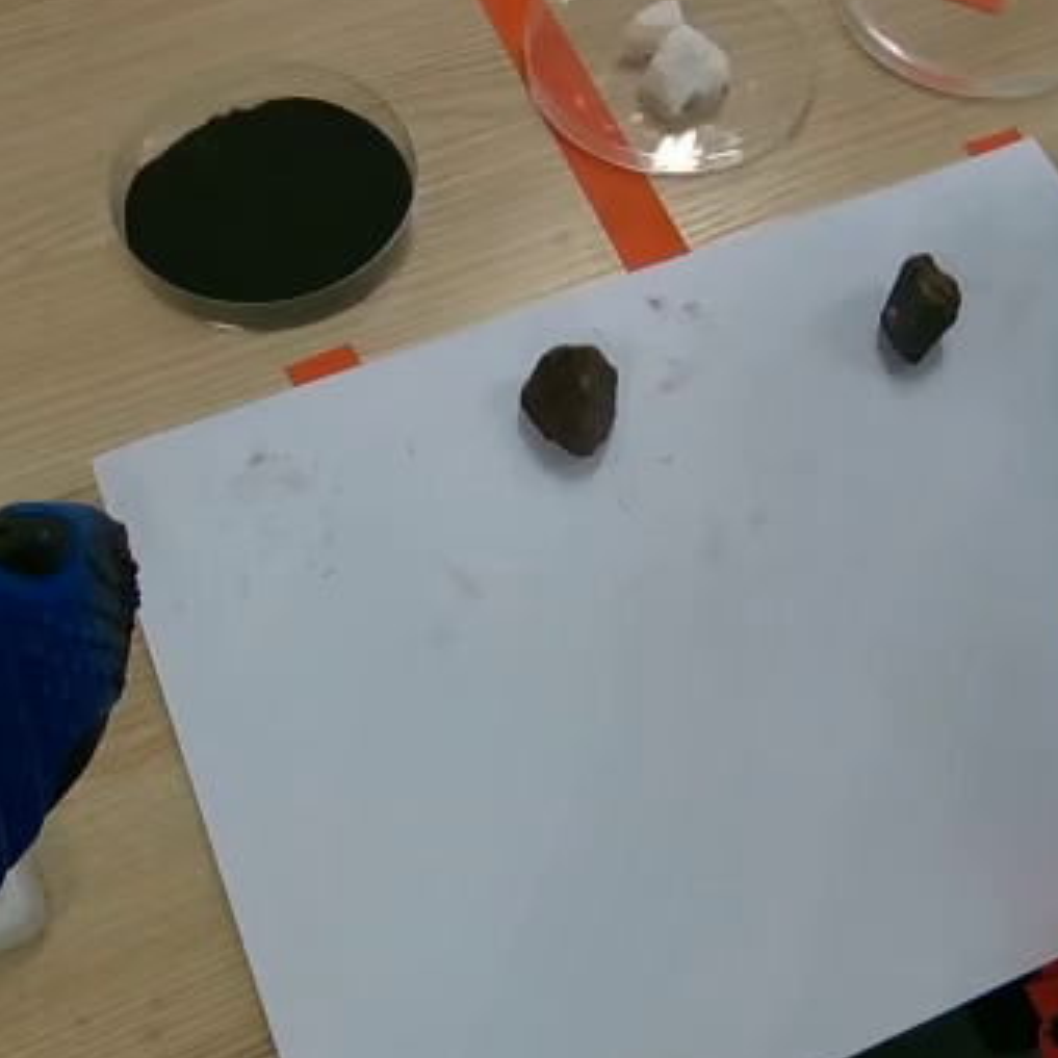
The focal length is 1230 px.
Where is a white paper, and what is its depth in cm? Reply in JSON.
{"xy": [650, 775], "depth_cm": 29.7}
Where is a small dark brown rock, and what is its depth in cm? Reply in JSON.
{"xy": [572, 385], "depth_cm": 31.9}
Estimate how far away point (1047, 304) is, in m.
0.35
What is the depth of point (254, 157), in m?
0.37
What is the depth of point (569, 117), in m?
0.38
